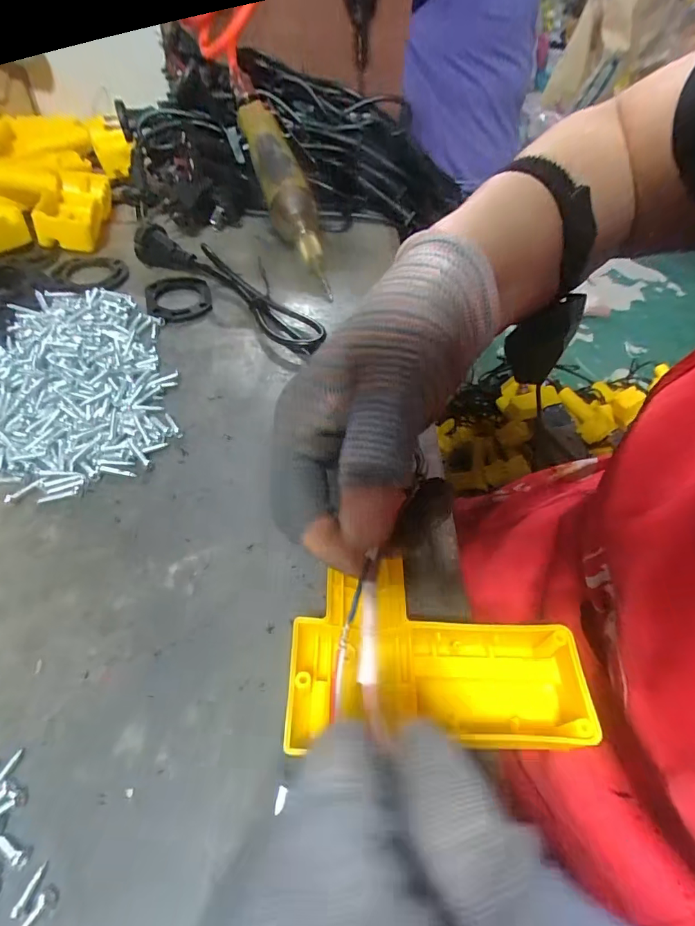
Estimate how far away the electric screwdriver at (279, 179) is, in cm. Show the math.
Opposite edges: (235, 59), (331, 298)
True size across the line of sight ≈ 23.2 cm
Apparent size = √((331 − 235)² + (298 − 59)²) = 258 px
Focal length ≈ 460 px
Distance = focal length × true size ÷ apparent size = 460 × 23.2 ÷ 258 = 41.4 cm
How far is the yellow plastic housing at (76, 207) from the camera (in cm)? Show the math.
Opposite edges: (71, 171), (71, 251)
True size across the line of sight ≈ 7.4 cm
Apparent size = 251 − 171 = 80 px
Distance = focal length × true size ÷ apparent size = 460 × 7.4 ÷ 80 = 42.5 cm
